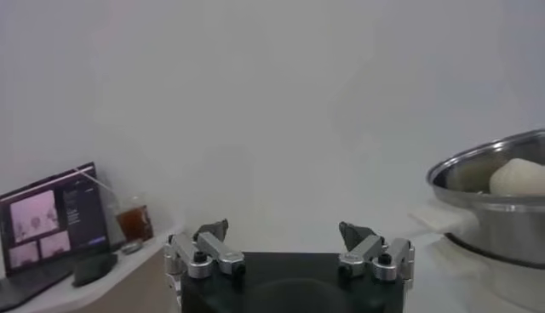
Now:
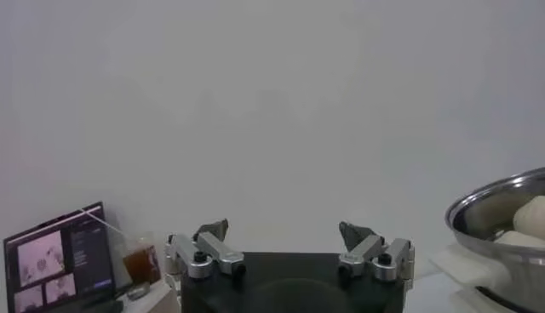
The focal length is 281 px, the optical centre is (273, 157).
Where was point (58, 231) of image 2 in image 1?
[50, 190]
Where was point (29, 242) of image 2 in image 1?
[22, 201]
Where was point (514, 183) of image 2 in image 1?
[495, 147]
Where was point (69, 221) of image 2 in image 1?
[61, 181]
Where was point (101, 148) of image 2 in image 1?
[92, 108]
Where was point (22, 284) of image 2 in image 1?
[17, 240]
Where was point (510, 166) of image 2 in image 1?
[494, 136]
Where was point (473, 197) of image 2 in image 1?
[456, 160]
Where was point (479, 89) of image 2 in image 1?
[471, 58]
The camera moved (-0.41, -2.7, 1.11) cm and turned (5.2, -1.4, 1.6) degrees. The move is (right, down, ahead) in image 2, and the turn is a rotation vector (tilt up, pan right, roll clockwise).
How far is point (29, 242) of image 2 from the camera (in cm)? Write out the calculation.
Match in image 1: (22, 201)
Lens distortion: small
With the camera's turn undone = (22, 201) rotated by (-5.2, 1.4, -1.6) degrees = (31, 233)
Disparity in y = 233 - 242 = -9 px, too small to triangulate
Depth ~ 82.6 cm
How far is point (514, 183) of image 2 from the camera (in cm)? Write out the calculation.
Match in image 1: (495, 147)
Lens distortion: small
With the camera's turn undone = (495, 147) rotated by (-5.2, 1.4, -1.6) degrees = (506, 166)
Disparity in y = 166 - 183 = -17 px
Pixels from centre = 166 - 157 = 9 px
Depth = (focal length * move down - pixels from centre * move ahead) / disparity = (281 * (-2.7) - 9 * 1.11) / (-17) = (-758.7 - 9.99) / (-17) = -768.69 / (-17) = 45.2 cm
